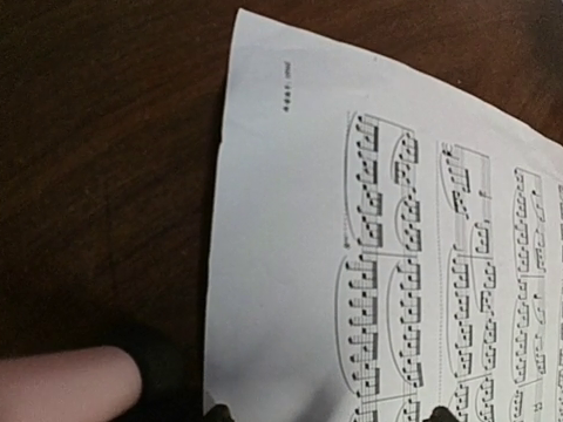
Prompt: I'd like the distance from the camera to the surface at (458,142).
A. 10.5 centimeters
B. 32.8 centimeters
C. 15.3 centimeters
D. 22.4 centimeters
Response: C. 15.3 centimeters

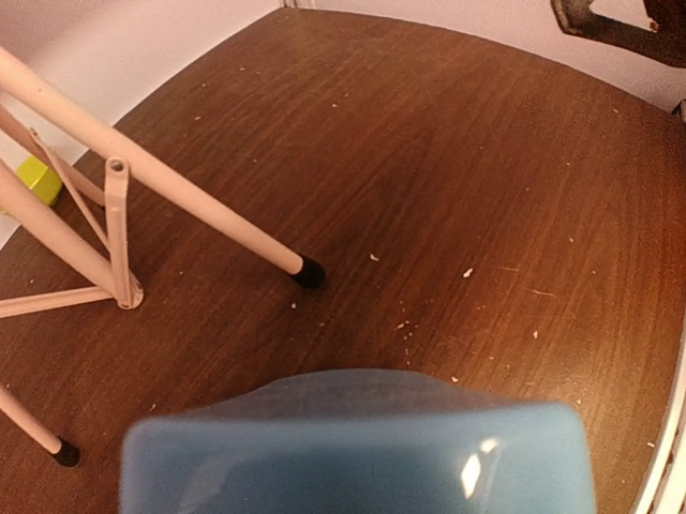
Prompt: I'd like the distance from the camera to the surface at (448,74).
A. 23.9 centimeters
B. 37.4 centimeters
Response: B. 37.4 centimeters

